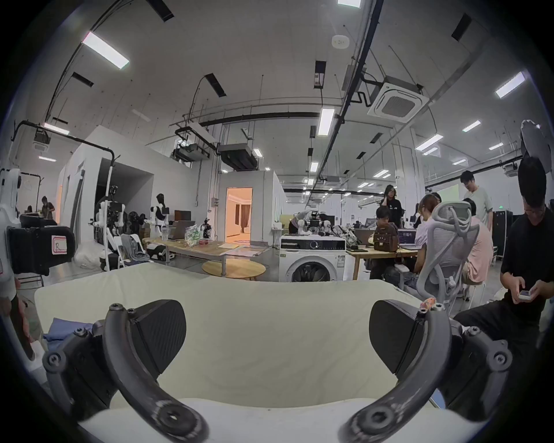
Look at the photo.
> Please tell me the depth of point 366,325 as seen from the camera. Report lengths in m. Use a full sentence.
The camera is separated from point 366,325 by 0.51 meters.
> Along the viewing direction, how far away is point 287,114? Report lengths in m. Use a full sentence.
From the lens, point 287,114 is about 3.54 meters away.
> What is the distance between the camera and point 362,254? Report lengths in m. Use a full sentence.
The photo places point 362,254 at a depth of 1.26 meters.
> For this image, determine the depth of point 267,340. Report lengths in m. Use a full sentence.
Looking through the camera, point 267,340 is about 0.46 meters away.
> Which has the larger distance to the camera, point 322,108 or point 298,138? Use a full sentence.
Of the pair point 322,108 and point 298,138, the one farther out is point 298,138.
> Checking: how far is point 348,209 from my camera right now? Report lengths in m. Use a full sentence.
In this image, the depth of point 348,209 is roughly 7.94 meters.
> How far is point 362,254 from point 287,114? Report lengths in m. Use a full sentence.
The estimated distance from point 287,114 to point 362,254 is 3.76 meters.
